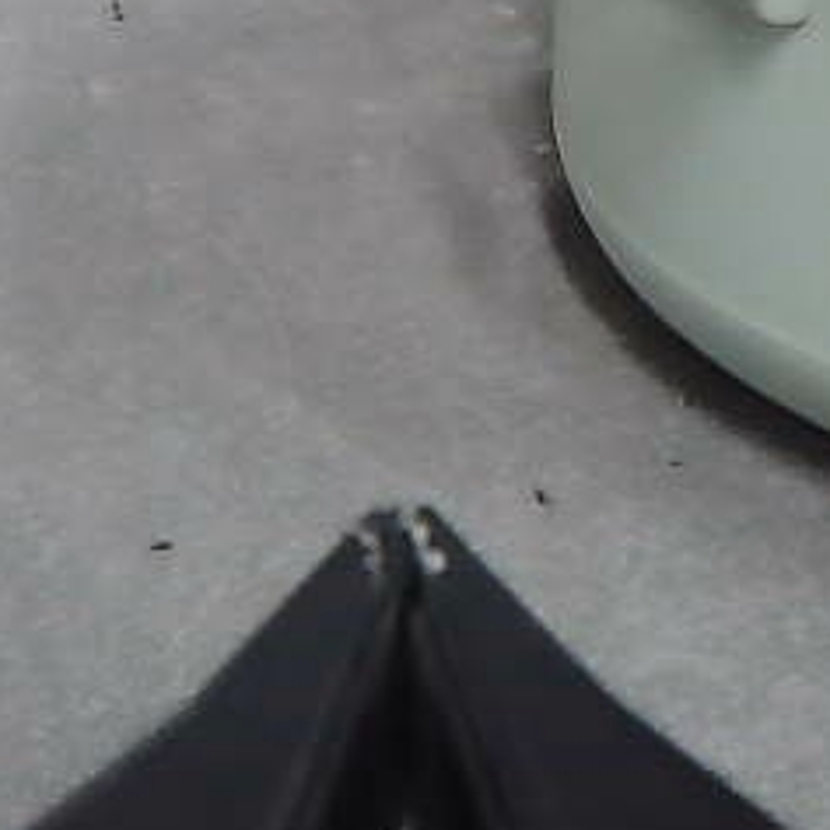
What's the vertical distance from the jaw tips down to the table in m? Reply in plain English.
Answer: I'd estimate 0.115 m.
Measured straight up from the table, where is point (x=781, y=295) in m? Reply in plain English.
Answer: It's 0.045 m up.
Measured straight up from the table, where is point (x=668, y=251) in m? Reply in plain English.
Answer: Its height is 0.039 m.
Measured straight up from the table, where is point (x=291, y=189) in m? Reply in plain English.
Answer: It's 0.000 m up.
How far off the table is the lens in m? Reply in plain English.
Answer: The camera is at 0.210 m.
